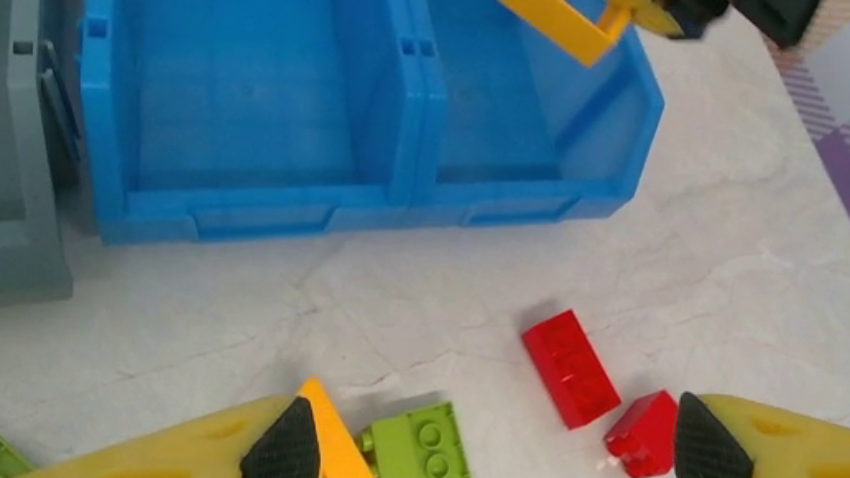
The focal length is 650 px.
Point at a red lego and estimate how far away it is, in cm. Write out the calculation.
Position in the image: (574, 376)
Edges: (545, 320), (596, 418)
Span in the image = √((596 − 545)² + (418 − 320)²) = 110 px
Actual span ≈ 6.4 cm
Depth = focal length × actual span / span in the image = 650 × 6.4 / 110 = 37.8 cm
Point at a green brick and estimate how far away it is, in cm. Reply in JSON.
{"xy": [4, 464], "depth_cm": 26.9}
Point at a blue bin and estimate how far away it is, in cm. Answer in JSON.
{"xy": [296, 73], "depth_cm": 43.6}
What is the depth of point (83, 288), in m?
0.330
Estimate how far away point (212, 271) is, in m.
0.358
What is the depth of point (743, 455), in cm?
7.1
